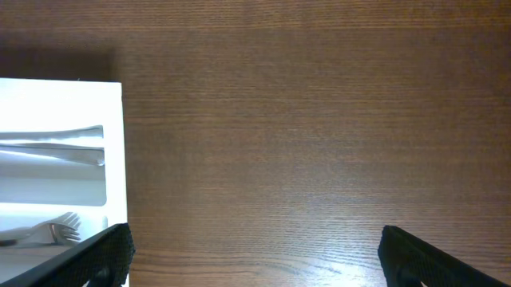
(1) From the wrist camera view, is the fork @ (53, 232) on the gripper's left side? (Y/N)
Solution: Y
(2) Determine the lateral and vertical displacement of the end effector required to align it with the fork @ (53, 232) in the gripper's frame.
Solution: To center the fork @ (53, 232) on the tool axis, the gripper moves 22.5 cm to the left and 14.1 cm down.
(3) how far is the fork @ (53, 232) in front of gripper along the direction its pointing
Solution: The axial distance from the jaws to the fork @ (53, 232) is 14.7 cm.
